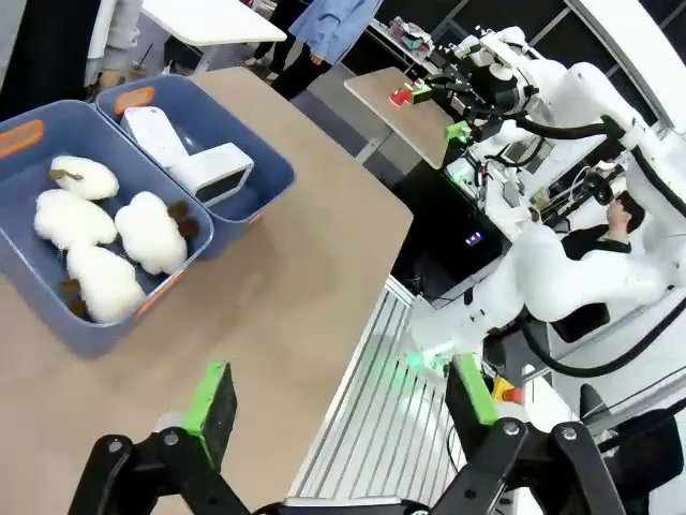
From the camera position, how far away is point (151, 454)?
0.089 meters

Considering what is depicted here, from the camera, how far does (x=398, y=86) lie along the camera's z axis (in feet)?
7.203

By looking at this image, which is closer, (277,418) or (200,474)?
(200,474)

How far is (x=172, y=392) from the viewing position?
368 mm

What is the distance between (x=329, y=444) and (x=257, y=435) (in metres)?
0.256

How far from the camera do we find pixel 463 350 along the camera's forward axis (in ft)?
2.767

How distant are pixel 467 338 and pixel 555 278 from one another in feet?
0.824

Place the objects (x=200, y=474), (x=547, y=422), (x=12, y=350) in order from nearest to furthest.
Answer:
(x=200, y=474)
(x=12, y=350)
(x=547, y=422)

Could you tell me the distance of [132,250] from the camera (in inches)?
15.20

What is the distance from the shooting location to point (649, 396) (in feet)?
2.048

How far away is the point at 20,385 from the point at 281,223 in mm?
460

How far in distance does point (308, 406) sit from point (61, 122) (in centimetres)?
48.5

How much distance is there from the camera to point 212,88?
749mm

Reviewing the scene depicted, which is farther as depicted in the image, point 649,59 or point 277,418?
point 649,59

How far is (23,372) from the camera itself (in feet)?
0.887

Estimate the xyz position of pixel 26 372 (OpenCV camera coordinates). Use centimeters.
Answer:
(-30.4, 10.5, 27.3)

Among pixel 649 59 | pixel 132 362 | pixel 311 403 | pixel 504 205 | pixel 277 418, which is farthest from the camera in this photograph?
pixel 649 59

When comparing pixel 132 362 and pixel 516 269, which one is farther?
pixel 516 269

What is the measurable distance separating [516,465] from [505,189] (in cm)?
230.9

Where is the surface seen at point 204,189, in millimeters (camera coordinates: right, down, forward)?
(-183, -98, 486)

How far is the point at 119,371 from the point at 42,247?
17.0 cm

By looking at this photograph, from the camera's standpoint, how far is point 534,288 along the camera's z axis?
2.259 feet

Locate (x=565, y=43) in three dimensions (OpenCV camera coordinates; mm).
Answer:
(2119, -2089, 2839)
